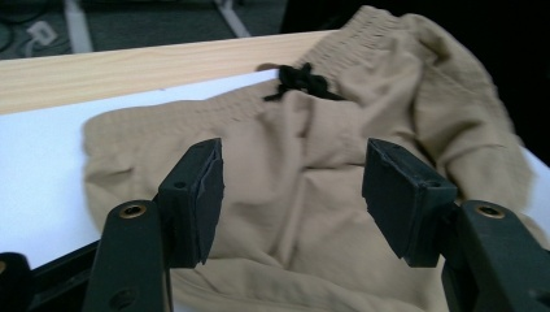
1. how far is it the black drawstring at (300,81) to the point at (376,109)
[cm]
About 7.4 cm.
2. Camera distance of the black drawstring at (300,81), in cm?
The camera is 25.6 cm from the black drawstring at (300,81).
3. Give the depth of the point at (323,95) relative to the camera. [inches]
Close to 10.1 in.
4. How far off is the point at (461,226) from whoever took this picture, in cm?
About 6.5 cm from the camera.
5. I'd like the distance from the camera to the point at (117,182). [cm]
Somewhere near 18.8 cm.
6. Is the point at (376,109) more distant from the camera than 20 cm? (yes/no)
Yes
